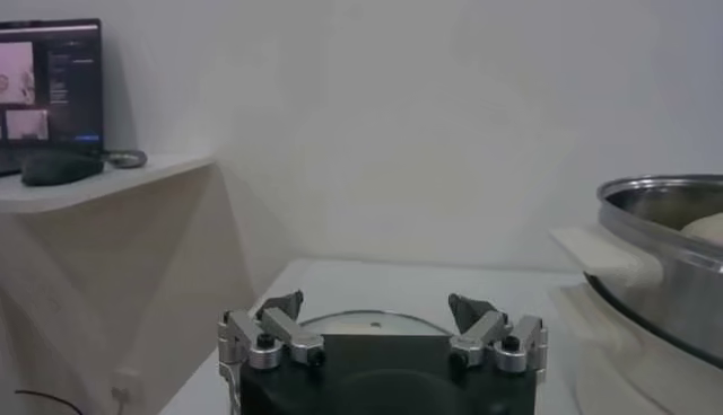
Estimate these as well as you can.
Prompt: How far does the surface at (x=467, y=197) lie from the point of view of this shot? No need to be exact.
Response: roughly 65 cm

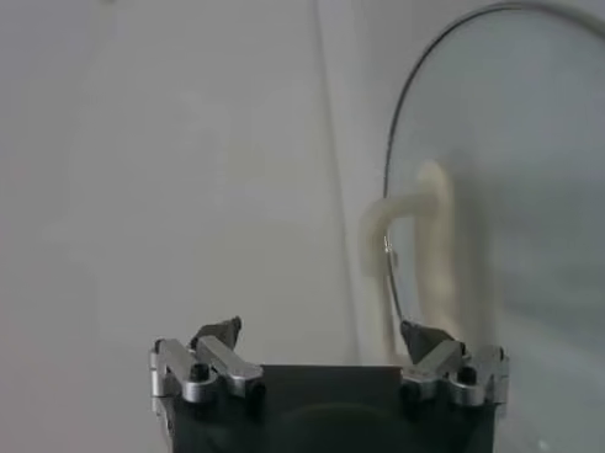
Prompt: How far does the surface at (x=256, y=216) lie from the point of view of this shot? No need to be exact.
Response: roughly 53 cm

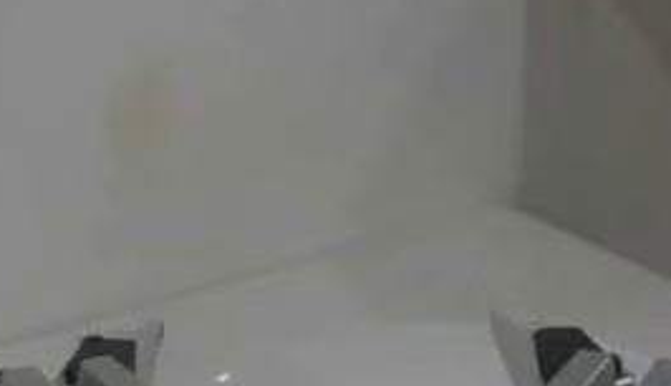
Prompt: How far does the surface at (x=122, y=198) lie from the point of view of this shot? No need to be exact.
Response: roughly 58 cm

